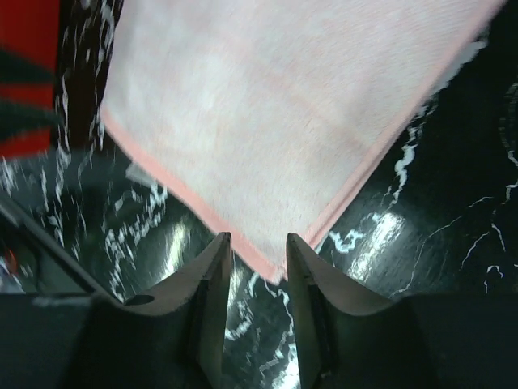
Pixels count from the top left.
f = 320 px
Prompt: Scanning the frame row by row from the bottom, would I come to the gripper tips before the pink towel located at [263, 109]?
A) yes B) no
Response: A) yes

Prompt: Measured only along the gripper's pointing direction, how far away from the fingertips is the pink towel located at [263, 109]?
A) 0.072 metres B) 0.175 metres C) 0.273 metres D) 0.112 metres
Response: D) 0.112 metres

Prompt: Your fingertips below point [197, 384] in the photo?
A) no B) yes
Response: A) no

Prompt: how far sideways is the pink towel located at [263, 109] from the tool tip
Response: 0.003 metres to the right

